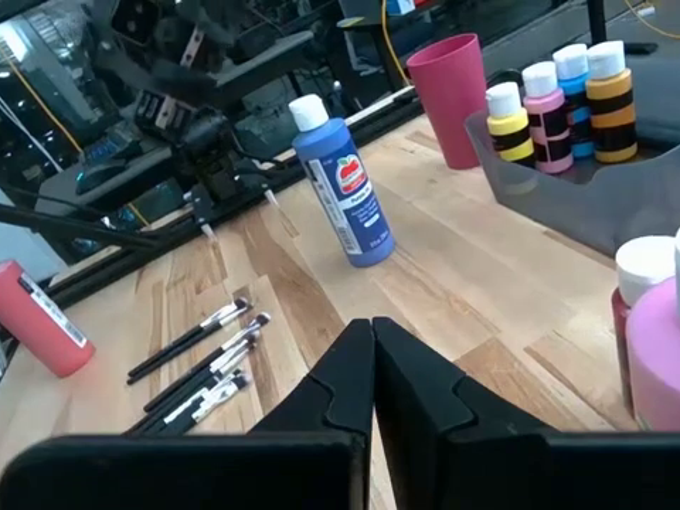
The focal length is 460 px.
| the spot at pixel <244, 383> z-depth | 378 mm |
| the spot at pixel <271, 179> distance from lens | 731 mm |
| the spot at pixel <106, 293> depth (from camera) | 666 mm |
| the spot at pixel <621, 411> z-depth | 242 mm |
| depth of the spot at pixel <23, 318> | 471 mm |
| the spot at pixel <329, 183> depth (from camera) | 403 mm |
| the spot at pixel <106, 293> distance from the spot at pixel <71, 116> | 3371 mm |
